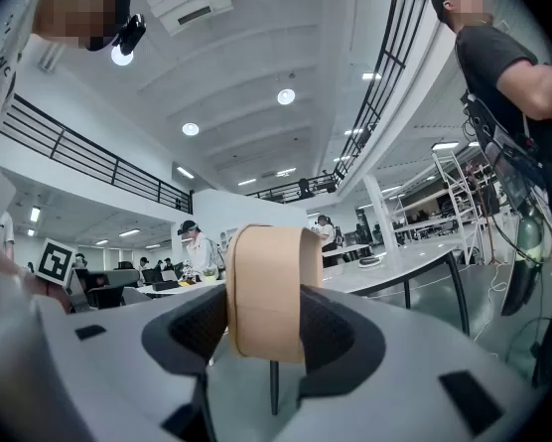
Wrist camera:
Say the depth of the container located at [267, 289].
0.09 m.

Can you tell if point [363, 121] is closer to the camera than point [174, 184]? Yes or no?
yes

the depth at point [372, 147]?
It's about 2.77 m away.

